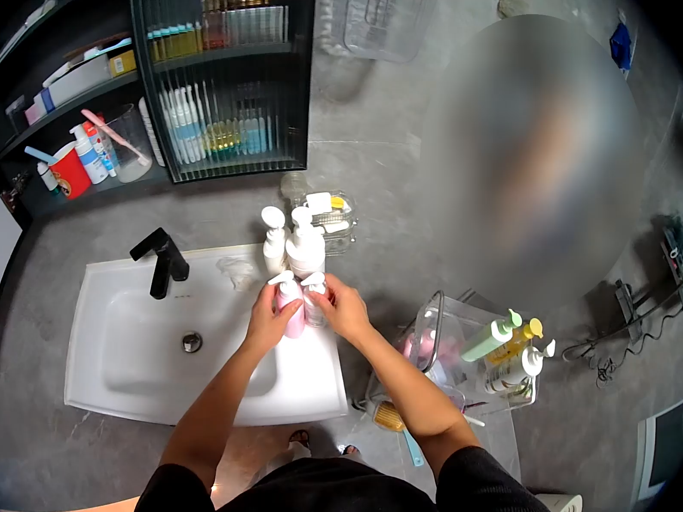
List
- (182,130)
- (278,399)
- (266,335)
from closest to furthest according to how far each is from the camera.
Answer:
(182,130) → (266,335) → (278,399)

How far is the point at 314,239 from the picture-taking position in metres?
0.482

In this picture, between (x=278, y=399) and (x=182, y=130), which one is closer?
(x=182, y=130)

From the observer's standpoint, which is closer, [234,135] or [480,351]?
[234,135]

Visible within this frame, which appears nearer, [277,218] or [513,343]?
[277,218]

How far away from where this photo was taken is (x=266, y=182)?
552 millimetres

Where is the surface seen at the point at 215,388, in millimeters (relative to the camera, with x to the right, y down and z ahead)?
(-181, 194, 319)

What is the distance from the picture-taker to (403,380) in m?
0.354

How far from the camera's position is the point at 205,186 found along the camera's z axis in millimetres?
549

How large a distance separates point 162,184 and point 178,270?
226mm

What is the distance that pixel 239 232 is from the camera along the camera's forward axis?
0.648 m

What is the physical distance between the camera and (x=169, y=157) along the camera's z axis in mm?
333

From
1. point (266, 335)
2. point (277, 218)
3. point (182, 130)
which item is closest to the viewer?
point (182, 130)

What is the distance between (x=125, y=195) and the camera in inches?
20.80

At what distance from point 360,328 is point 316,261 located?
16.2 cm

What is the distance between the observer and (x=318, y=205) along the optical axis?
57.7 cm

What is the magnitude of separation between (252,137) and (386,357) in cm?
39.5

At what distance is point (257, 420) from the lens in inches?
19.53

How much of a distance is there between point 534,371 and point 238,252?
816 millimetres

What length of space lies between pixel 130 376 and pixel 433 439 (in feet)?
2.280

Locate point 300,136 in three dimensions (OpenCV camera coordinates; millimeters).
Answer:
(-59, -183, 371)

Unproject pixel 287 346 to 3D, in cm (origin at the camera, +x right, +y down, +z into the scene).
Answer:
(-12.4, 21.0, 58.0)

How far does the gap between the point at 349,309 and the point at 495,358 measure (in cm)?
53.5
